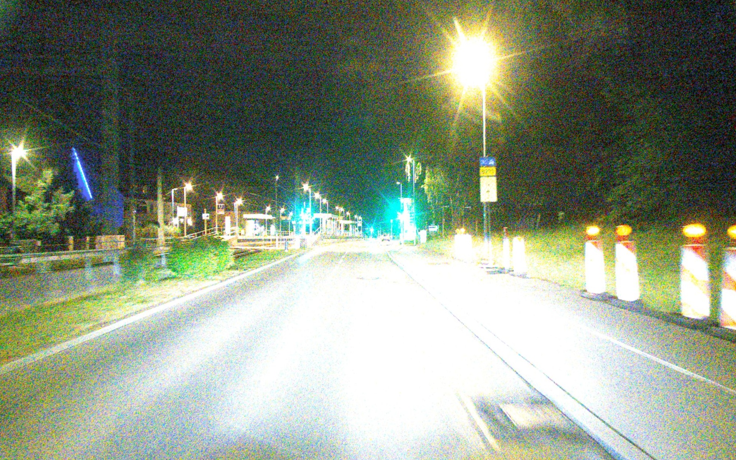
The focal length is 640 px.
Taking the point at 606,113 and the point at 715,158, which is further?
the point at 606,113

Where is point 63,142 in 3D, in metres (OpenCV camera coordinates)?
(-21.86, -5.99, 46.40)

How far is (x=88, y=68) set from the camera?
15816mm

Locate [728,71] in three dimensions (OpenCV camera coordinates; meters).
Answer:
(12.61, -5.29, 22.28)

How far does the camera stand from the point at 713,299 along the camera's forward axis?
1007 centimetres

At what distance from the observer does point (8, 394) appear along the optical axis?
6056 millimetres

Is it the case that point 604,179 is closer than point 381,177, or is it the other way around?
point 604,179

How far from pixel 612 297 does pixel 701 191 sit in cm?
1300

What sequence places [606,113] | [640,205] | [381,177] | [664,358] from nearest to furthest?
1. [664,358]
2. [640,205]
3. [606,113]
4. [381,177]

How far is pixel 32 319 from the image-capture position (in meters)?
10.1

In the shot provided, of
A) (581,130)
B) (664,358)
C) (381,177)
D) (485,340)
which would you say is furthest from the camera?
(381,177)

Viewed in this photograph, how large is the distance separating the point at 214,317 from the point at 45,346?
386 cm

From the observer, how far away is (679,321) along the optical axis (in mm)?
9680

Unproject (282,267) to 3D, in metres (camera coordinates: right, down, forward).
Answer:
(-3.68, 1.54, 27.66)

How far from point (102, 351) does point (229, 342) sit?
1681mm

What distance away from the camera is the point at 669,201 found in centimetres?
2482

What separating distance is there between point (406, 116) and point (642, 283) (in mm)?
32975

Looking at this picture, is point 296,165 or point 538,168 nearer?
point 538,168

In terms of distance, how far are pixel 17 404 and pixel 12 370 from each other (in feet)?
4.26

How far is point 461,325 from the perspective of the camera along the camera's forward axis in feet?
36.1

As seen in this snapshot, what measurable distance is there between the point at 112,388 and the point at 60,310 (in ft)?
18.0

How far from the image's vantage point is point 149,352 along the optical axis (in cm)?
821

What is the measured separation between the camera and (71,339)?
855 cm
